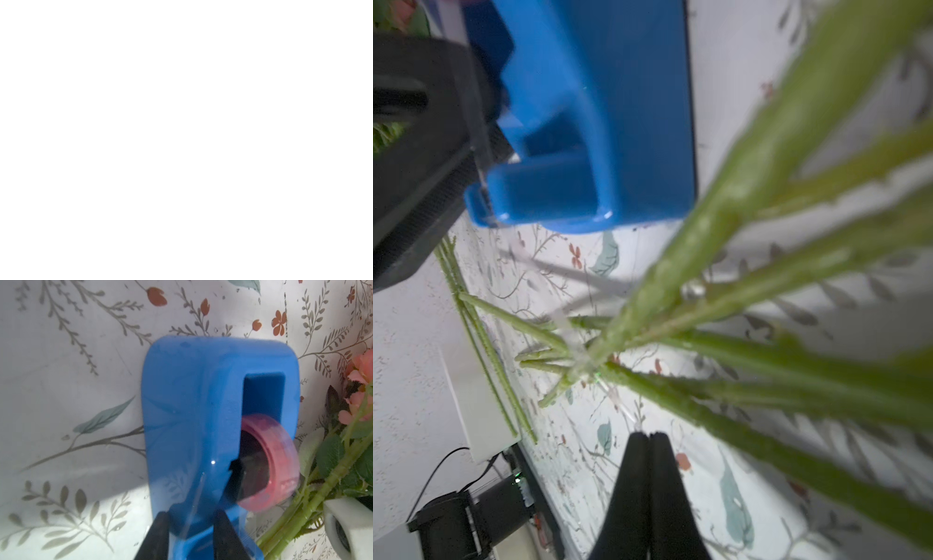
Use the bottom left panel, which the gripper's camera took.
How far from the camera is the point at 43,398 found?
7.5cm

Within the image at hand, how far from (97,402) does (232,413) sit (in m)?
0.06

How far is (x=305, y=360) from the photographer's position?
0.15m

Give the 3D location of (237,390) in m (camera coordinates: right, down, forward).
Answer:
(0.017, -0.009, 0.064)

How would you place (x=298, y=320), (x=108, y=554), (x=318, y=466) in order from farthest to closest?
1. (x=318, y=466)
2. (x=298, y=320)
3. (x=108, y=554)

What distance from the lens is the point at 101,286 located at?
7.5 centimetres

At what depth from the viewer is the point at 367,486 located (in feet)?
0.44

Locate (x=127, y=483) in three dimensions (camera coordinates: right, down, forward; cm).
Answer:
(-2.9, 2.9, 10.1)

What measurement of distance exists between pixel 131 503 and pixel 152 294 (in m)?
0.10

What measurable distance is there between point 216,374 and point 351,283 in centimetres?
19.7

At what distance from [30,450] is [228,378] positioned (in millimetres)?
77

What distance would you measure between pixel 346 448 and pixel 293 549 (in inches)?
5.55

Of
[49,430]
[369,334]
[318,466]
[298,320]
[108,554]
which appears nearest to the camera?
[49,430]

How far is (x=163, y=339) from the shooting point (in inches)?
3.38

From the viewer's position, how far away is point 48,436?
0.260 ft

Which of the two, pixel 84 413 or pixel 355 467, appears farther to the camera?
pixel 355 467

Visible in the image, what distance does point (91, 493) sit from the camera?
3.67 inches

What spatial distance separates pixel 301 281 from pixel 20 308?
0.16 meters

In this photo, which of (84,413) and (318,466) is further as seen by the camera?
(318,466)

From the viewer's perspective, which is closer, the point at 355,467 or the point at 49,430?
the point at 49,430

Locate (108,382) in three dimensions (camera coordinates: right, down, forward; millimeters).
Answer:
(-33, -15, 85)

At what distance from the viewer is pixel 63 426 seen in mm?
81

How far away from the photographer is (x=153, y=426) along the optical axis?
0.297 feet
